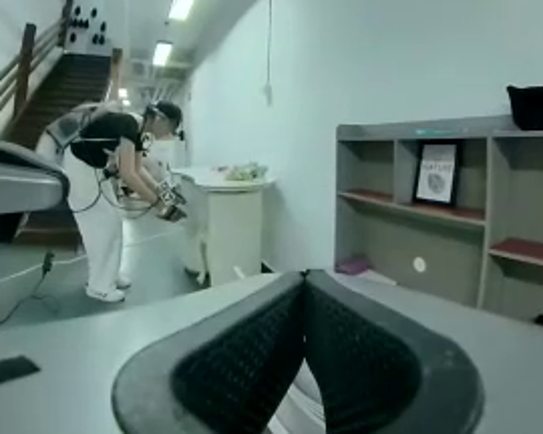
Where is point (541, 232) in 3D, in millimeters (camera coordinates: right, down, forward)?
(670, 83, 621)

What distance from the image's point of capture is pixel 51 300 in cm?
179.5

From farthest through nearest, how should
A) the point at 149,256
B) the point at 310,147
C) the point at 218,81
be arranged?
1. the point at 218,81
2. the point at 149,256
3. the point at 310,147

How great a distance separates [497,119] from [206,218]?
55.86 inches

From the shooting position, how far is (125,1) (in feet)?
8.05

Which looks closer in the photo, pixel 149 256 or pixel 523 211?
pixel 523 211

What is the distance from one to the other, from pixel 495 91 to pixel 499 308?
0.61 meters

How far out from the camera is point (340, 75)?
1262 millimetres

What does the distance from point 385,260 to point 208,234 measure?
2.997 feet

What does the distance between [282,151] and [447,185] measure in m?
1.19

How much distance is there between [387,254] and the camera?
1158 millimetres

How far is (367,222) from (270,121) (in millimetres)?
1094

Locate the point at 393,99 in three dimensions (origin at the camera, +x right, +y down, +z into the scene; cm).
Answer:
(45.0, -41.8, 100.4)

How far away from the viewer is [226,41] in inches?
110.80

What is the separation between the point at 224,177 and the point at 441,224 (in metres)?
1.18

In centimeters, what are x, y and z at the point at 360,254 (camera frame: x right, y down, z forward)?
(37.4, 16.7, 129.5)

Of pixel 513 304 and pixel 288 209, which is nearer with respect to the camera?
pixel 513 304

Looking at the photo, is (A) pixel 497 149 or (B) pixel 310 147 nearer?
(A) pixel 497 149

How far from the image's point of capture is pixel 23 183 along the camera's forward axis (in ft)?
0.63

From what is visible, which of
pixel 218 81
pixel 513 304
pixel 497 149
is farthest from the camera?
pixel 218 81

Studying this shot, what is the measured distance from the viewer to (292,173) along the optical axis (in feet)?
5.86

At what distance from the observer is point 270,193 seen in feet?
6.88

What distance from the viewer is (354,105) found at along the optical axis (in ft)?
3.96
